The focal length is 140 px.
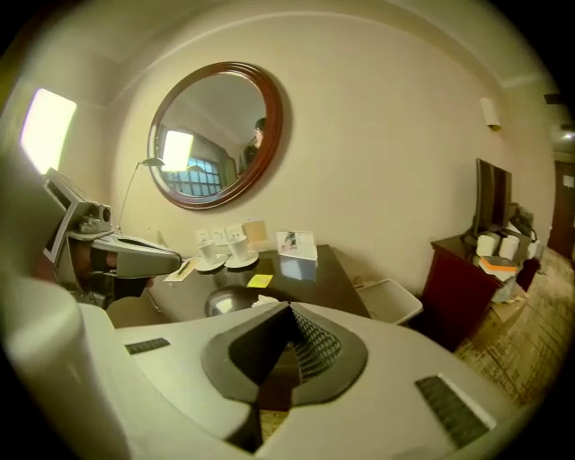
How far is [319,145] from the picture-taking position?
50.2 centimetres

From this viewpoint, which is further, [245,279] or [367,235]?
[367,235]

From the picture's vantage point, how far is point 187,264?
1.881 feet

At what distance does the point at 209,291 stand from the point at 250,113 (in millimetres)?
719

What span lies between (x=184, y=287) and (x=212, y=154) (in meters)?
0.573

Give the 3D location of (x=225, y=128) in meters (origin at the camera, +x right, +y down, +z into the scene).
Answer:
(-0.285, -0.462, 0.487)

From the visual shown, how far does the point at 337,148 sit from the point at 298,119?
208 mm

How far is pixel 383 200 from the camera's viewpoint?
1.792 feet

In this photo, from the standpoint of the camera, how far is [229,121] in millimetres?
477

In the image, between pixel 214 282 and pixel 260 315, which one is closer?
pixel 260 315

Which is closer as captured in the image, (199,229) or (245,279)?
(245,279)

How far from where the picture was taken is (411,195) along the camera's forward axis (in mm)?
525

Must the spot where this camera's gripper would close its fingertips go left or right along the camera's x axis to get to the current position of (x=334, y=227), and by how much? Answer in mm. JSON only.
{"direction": "right", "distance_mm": 215}

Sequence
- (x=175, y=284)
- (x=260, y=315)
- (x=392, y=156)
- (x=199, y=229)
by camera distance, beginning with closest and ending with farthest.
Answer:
1. (x=260, y=315)
2. (x=175, y=284)
3. (x=392, y=156)
4. (x=199, y=229)

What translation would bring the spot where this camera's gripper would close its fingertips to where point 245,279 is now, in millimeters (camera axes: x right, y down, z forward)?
(-140, 110, 329)

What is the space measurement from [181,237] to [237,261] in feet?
1.387

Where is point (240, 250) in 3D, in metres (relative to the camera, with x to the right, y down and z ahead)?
(-0.195, 0.073, 0.524)

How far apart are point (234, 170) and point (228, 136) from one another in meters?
0.163

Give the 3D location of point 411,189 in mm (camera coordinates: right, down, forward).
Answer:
(601, -212, 517)

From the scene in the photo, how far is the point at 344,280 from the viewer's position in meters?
0.369

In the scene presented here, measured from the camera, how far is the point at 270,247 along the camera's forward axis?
2.106 feet

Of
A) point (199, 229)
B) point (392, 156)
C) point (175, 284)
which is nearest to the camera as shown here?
point (175, 284)

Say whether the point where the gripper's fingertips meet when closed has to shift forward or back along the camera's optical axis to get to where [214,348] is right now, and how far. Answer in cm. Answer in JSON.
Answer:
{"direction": "back", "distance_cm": 6.3}

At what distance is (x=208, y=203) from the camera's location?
22.51 inches

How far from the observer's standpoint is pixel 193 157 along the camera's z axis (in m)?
0.525

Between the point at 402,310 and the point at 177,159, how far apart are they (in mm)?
1226

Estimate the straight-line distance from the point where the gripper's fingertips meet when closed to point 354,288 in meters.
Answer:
0.305
